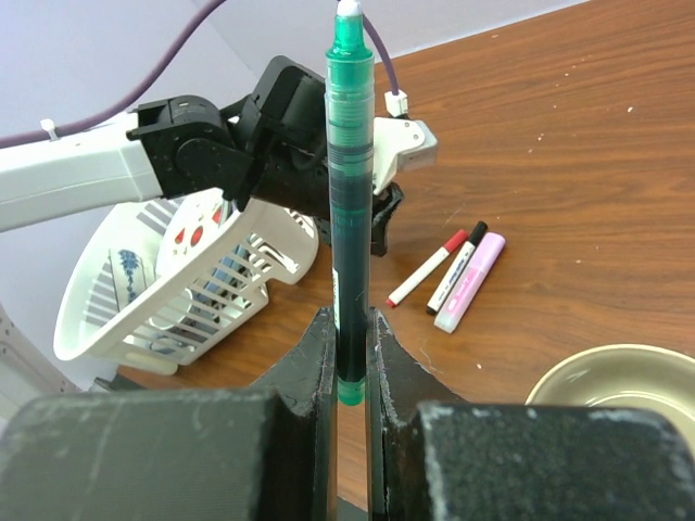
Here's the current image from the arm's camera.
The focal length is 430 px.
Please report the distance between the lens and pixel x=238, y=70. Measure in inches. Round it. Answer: The depth is 38 in.
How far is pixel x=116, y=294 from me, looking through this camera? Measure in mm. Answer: Depth: 626 mm.
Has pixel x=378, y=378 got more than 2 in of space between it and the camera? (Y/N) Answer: Y
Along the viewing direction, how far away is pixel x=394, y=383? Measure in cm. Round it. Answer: Approximately 8 cm.
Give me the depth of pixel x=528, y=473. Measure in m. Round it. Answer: About 0.03 m from the camera.
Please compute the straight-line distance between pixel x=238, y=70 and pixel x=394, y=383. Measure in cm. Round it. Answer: About 105 cm, straight-line.
